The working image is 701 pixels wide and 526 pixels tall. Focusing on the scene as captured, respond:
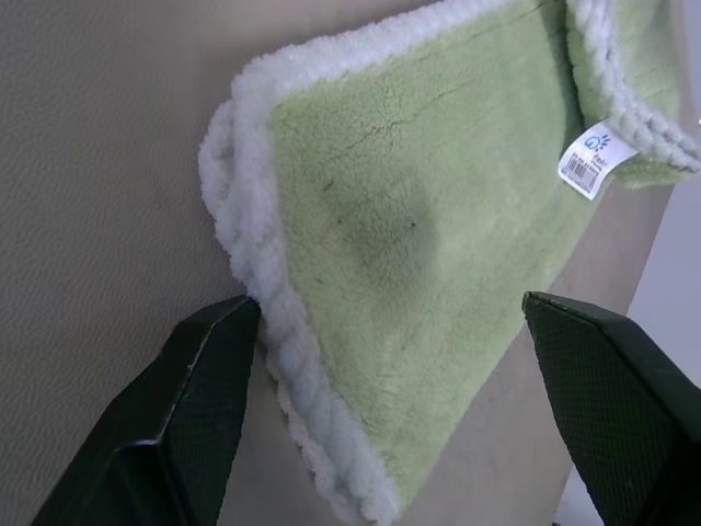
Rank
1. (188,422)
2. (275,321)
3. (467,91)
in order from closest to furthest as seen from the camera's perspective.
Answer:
(188,422) → (275,321) → (467,91)

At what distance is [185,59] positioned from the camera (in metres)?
0.087

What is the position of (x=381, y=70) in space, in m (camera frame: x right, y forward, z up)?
(0.008, 0.111, 0.050)

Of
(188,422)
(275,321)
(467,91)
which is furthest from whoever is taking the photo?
(467,91)

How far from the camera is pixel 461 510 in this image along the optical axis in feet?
0.520

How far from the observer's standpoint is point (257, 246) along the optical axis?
8.6cm

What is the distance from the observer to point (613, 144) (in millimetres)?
197

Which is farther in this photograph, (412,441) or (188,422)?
(412,441)

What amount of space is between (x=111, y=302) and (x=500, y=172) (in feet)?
0.433

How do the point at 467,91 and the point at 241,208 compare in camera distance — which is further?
the point at 467,91

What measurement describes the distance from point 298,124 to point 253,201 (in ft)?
0.071

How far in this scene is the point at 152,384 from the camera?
2.50 inches

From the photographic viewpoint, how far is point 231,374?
3.20 inches

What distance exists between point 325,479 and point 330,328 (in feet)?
0.110

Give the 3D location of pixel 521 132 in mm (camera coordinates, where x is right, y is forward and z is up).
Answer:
(67, 168, 52)

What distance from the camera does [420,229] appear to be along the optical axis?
0.124 metres

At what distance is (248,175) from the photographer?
0.277 feet

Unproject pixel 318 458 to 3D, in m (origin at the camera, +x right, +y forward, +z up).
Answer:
(-0.007, 0.094, -0.042)

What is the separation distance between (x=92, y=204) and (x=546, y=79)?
0.583 ft

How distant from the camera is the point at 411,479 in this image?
113 mm

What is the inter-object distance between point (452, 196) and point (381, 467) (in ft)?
0.266

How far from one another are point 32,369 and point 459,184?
0.119m

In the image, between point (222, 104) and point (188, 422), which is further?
point (222, 104)
